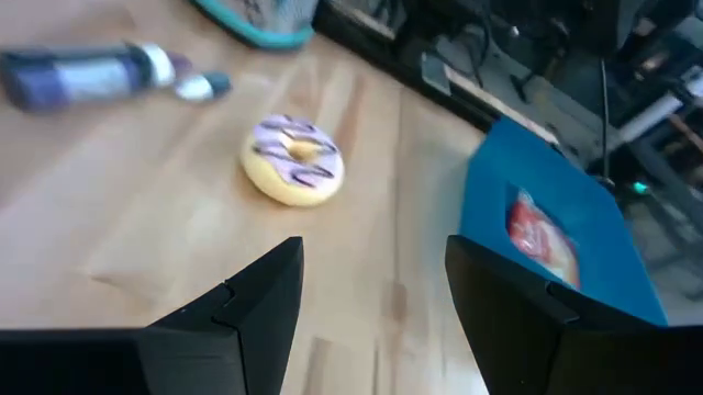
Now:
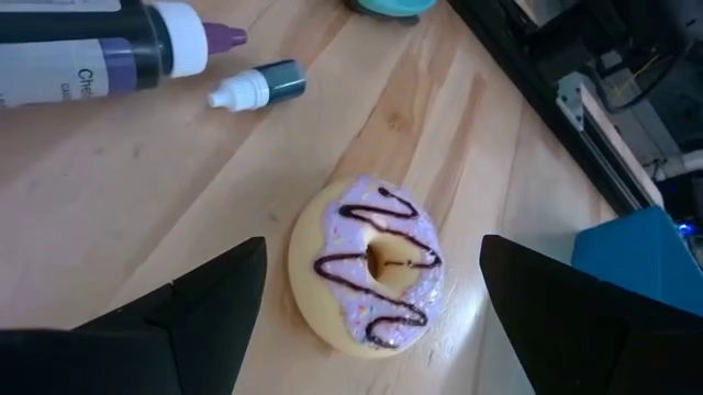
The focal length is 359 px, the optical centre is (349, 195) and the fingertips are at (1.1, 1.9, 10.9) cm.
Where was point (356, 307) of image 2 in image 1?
[282, 165]
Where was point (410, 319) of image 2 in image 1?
[319, 173]
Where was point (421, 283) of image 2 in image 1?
[324, 159]
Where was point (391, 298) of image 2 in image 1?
[306, 165]
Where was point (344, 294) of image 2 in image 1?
[274, 160]
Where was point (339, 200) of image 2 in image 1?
[262, 123]
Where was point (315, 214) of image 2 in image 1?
[250, 132]
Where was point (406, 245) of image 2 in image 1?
[311, 145]
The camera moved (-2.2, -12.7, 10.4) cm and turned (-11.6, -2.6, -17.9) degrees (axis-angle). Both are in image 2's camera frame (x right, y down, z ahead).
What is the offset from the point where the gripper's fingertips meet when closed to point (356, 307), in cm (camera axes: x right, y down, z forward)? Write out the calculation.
In image 1: (282, 165)
Lens distortion: small
Without the rotation = (282, 165) rotated by (11.6, 2.6, 17.9) degrees = (320, 73)
Disparity in y = 73 - 307 = -234 px
Pixels from centre = 73 - 195 = -122 px
Depth = (focal length * move down - pixels from centre * move ahead) / disparity = (359 * (-12.7) - (-122) * 10.4) / (-234) = (-4559.3 - (-1268.8)) / (-234) = -3290.5 / (-234) = 14.1 cm
Right of the camera = (x - centre x) * depth / focal length = (356 - 349) * 14.1 / 359 = 0.3 cm
Down from the camera = (y - centre y) * depth / focal length = (307 - 195) * 14.1 / 359 = 4.4 cm
Offset = (right, down, depth) - fingertips = (0.3, 4.4, 14.1) - (1.1, 1.9, 10.9) = (-0.8, 2.5, 3.2) cm
Is that point where the fingertips would close? no
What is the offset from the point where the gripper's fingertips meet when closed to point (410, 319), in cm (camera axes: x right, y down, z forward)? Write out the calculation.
In image 1: (319, 173)
Lens distortion: small
Without the rotation = (319, 173) rotated by (11.6, 2.6, 17.9) degrees = (354, 93)
Disparity in y = 93 - 319 = -226 px
Pixels from centre = 93 - 195 = -102 px
Depth = (focal length * move down - pixels from centre * move ahead) / disparity = (359 * (-12.7) - (-102) * 10.4) / (-226) = (-4559.3 - (-1060.8)) / (-226) = -3498.5 / (-226) = 15.5 cm
Right of the camera = (x - centre x) * depth / focal length = (410 - 349) * 15.5 / 359 = 2.6 cm
Down from the camera = (y - centre y) * depth / focal length = (319 - 195) * 15.5 / 359 = 5.4 cm
Offset = (right, down, depth) - fingertips = (2.6, 5.4, 15.5) - (1.1, 1.9, 10.9) = (1.5, 3.5, 4.6) cm
Is that point where the fingertips would close? no
